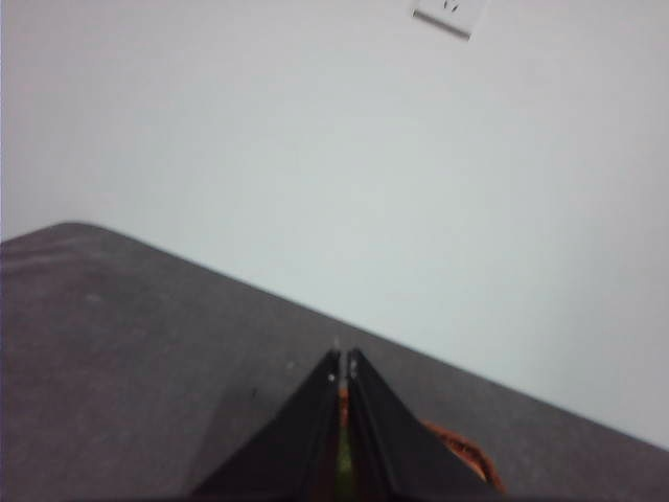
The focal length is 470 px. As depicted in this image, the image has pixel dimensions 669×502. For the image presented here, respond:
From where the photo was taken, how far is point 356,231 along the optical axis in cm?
74.6

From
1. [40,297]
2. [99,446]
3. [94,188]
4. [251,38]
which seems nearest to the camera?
[99,446]

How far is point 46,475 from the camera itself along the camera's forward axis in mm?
322

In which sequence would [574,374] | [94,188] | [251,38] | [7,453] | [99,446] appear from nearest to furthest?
[7,453] → [99,446] → [251,38] → [94,188] → [574,374]

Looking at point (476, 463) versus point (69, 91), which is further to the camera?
point (69, 91)

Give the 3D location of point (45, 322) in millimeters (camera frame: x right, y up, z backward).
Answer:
(-299, -71, -472)

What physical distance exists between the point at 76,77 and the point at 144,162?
0.488 ft

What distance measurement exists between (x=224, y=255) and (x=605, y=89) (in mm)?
619

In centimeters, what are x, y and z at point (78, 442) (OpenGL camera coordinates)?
(-20.2, -14.4, -35.8)

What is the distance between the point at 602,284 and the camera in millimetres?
757

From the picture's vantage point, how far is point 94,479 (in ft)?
1.09

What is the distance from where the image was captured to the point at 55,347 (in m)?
0.45

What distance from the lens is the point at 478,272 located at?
0.76m

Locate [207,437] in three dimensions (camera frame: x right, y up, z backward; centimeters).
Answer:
(-12.3, -16.4, -41.8)

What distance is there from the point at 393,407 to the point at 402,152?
2.113 feet

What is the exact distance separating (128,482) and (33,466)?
62 millimetres

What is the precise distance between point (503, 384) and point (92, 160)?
75.5cm

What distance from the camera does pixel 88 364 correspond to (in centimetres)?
44.3

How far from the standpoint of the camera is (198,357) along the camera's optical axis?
1.725 ft

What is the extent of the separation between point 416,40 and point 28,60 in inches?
22.05

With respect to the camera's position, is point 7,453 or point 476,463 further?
point 476,463

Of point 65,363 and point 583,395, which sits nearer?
point 65,363

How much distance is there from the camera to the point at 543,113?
0.69 meters
